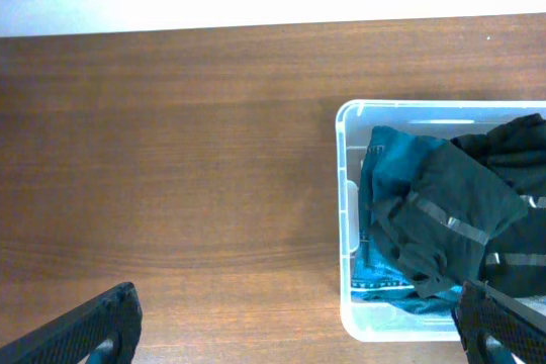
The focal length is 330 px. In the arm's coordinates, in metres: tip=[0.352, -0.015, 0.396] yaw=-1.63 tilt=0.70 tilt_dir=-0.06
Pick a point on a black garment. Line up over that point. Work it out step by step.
Black garment: pixel (435, 226)
Going straight down, the gripper lands at: (301, 271)
Error right in the picture ≈ 0.149 m
Error up in the picture ≈ 0.052 m
Picture right, in the arm's axes = (cos(yaw), sin(yaw)) = (cos(-1.63), sin(-1.63)) = (-0.059, -0.998)
Picture up, in the arm's axes = (-sin(yaw), cos(yaw)) = (0.998, -0.059)
Move = error right × picture right + error up × picture up = 0.149 × (-0.059, -0.998) + 0.052 × (0.998, -0.059) = (0.043, -0.152) m
New position = tip + move = (0.352, -0.015) + (0.043, -0.152) = (0.395, -0.167) m
Distance to move = √(0.043² + (-0.152)²) = 0.158 m
Lined up before the move (within 0.02 m)? 0.158 ≥ 0.02, so no
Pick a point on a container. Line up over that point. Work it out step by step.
Container: pixel (441, 119)
Going straight down, the gripper lands at: (301, 271)
Error right in the picture ≈ 0.185 m
Error up in the picture ≈ 0.199 m
Picture right, in the arm's axes = (cos(yaw), sin(yaw)) = (cos(-1.63), sin(-1.63)) = (-0.059, -0.998)
Picture up, in the arm's axes = (-sin(yaw), cos(yaw)) = (0.998, -0.059)
Move = error right × picture right + error up × picture up = 0.185 × (-0.059, -0.998) + 0.199 × (0.998, -0.059) = (0.188, -0.196) m
New position = tip + move = (0.352, -0.015) + (0.188, -0.196) = (0.540, -0.211) m
Distance to move = √(0.188² + (-0.196)²) = 0.272 m
Lined up before the move (within 0.02 m)? 0.272 ≥ 0.02, so no
